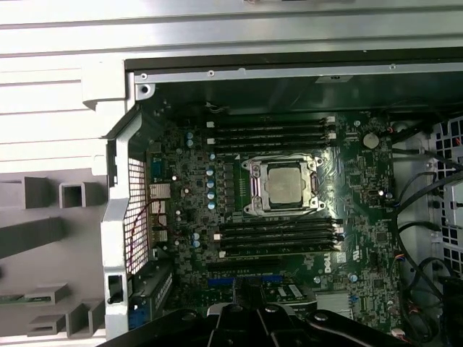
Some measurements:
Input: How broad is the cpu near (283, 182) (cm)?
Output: about 4.3 cm
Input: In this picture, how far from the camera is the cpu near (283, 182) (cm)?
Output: about 35.4 cm
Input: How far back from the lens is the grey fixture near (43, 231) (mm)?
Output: about 337 mm
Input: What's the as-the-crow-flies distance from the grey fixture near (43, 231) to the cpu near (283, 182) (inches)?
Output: about 11.6 in
